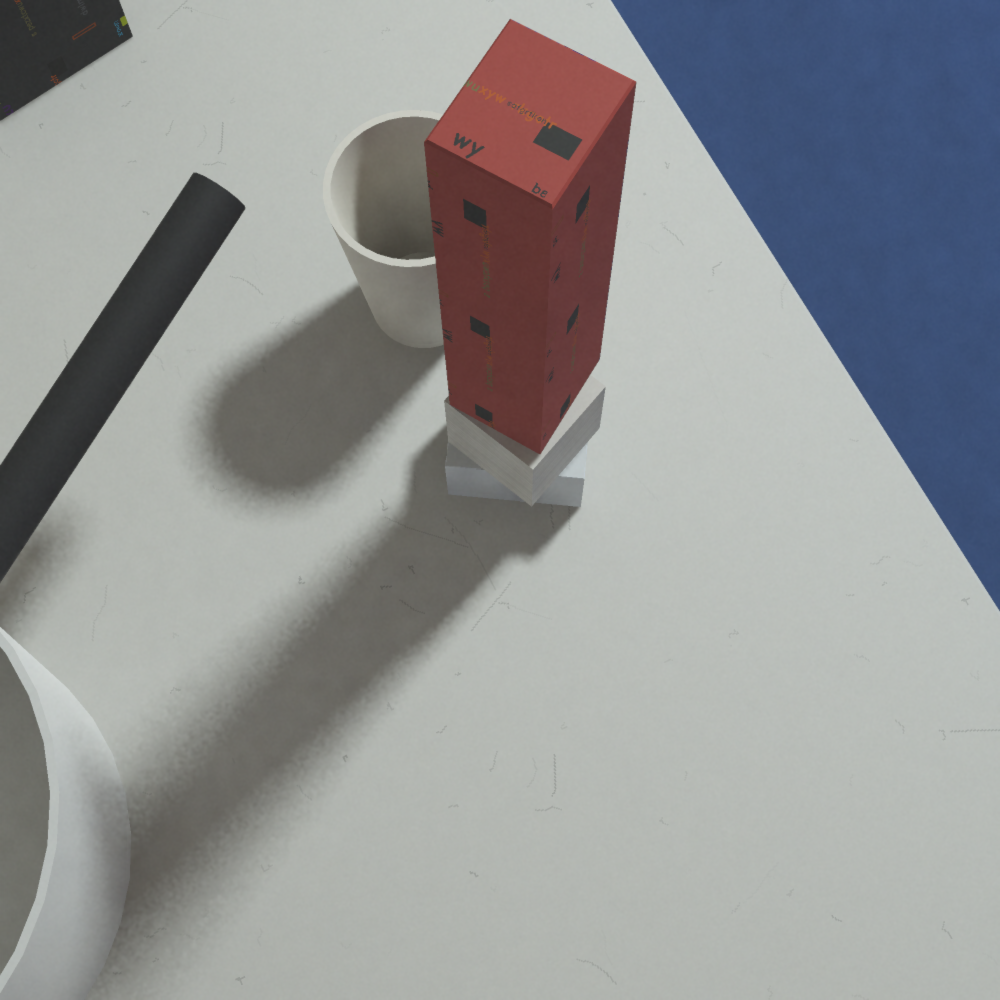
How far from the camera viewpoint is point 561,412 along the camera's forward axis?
57.9 cm

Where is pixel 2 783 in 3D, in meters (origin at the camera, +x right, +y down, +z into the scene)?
(-0.198, 0.113, 0.622)

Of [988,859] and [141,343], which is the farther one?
[988,859]

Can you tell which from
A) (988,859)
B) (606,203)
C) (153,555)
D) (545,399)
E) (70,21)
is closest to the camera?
(606,203)

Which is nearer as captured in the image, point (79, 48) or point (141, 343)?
point (141, 343)

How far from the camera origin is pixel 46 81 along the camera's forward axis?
722 mm

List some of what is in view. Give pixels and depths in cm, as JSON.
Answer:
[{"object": "box", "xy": [527, 228], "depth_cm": 42.7}]

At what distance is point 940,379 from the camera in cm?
101.7

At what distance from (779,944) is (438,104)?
40.0 cm

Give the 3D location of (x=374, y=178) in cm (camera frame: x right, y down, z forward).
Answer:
(-5.1, -13.1, 63.8)

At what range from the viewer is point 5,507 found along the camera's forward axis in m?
0.536

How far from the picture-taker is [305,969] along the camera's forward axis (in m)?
0.602

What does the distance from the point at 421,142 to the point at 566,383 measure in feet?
0.441

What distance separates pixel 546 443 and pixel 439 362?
0.116m

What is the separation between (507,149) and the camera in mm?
414

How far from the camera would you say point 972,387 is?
980 millimetres

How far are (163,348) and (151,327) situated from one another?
14.2 centimetres

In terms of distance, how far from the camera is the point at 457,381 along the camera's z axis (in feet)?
1.849
